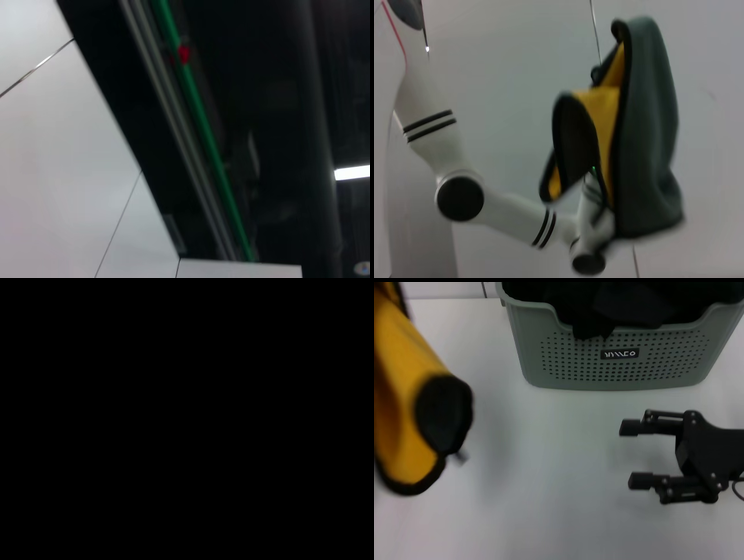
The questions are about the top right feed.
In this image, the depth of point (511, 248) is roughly 76.0 cm.
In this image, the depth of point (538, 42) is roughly 79.7 cm.
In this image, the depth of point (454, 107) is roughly 78.0 cm.
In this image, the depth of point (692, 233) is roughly 75.2 cm.
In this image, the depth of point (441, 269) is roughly 77.4 cm.
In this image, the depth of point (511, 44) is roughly 79.6 cm.
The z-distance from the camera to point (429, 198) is 79.1 cm.
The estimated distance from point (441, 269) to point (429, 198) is 15.5 cm.
